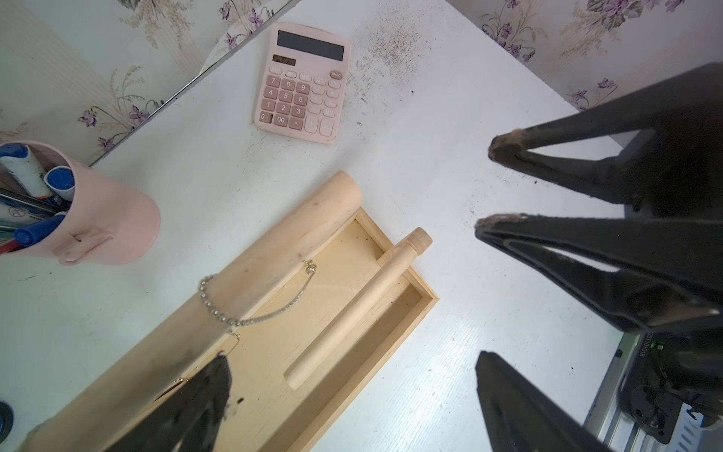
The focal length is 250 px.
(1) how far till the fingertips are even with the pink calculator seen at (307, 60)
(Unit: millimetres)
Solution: 368 millimetres ahead.
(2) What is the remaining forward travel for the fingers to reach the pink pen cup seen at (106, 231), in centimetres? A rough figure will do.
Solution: 16 centimetres along the approach axis.
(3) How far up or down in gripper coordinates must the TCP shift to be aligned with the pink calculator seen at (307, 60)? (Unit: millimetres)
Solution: It's 119 millimetres up.
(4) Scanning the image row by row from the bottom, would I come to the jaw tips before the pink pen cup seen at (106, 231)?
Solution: Yes.
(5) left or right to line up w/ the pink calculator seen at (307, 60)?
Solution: I'm going with left.
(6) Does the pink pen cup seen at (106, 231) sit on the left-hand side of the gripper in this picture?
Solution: yes
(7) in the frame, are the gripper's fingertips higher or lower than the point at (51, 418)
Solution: The gripper's fingertips are higher in the frame.
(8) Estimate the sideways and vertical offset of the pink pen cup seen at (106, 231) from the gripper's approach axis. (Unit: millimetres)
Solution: Move 247 millimetres left and 32 millimetres down.
